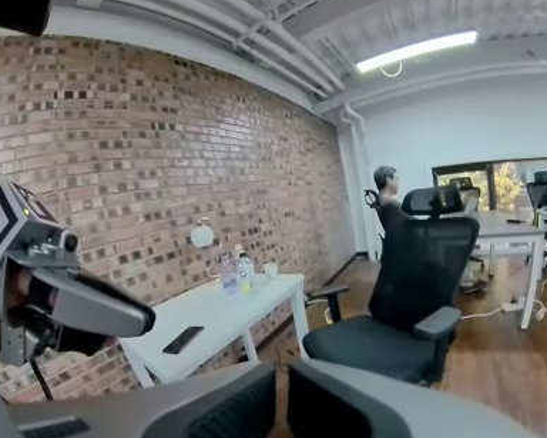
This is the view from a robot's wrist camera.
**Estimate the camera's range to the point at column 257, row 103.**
199.6 centimeters, roughly.

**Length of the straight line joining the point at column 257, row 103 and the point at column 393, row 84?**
My estimate is 185.2 centimeters.

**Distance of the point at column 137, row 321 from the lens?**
Looks like 14.2 centimeters.

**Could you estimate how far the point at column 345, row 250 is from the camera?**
Close to 313.4 centimeters.

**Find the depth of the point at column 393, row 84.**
Roughly 238.2 centimeters.

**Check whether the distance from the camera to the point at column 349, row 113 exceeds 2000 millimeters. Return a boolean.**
true

